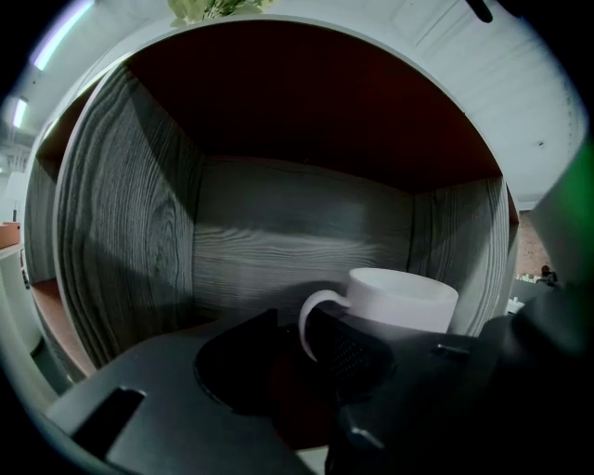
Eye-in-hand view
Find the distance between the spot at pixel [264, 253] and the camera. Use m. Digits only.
0.157
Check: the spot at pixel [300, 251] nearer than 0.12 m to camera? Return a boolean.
False
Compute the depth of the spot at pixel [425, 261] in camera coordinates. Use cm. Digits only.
15.1
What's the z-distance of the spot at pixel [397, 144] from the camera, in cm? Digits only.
9.0
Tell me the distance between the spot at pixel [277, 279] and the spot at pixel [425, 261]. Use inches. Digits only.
7.9
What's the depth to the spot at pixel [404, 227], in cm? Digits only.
17.9
